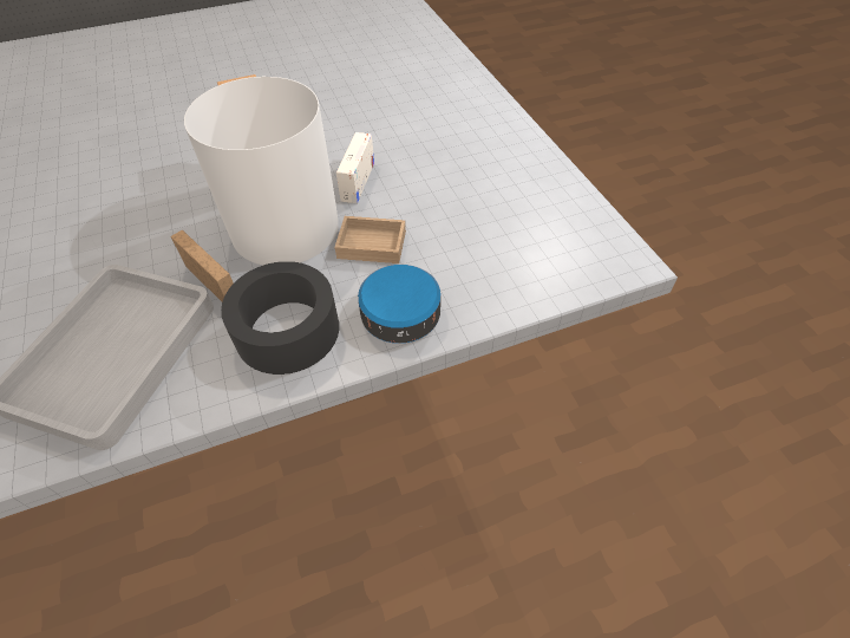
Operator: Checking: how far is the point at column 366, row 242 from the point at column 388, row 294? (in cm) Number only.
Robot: 12
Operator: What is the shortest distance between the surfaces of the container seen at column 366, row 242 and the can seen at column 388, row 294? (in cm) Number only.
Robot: 3
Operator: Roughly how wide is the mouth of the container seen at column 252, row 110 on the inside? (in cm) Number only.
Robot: 13
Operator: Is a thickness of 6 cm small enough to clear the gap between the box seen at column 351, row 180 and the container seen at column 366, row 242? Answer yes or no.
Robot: no
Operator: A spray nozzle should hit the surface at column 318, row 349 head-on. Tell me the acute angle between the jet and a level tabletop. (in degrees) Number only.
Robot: 0
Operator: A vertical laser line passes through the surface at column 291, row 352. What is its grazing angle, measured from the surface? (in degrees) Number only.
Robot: 0
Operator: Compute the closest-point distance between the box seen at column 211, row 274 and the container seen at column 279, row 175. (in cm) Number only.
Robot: 4
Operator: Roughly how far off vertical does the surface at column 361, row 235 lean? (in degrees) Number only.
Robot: 90
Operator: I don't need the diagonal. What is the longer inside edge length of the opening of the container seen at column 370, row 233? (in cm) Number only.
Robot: 7
